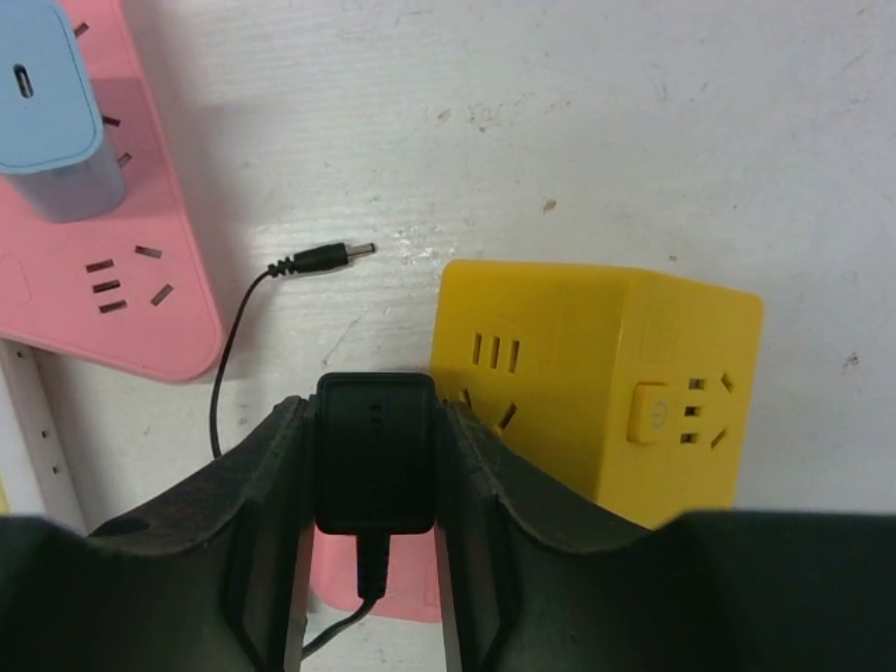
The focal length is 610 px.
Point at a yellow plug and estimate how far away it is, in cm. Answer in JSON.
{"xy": [594, 357], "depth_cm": 12.4}
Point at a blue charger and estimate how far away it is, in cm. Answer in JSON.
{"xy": [9, 42], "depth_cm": 13.8}
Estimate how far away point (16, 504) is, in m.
0.198
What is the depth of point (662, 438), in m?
0.131
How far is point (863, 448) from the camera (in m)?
0.190
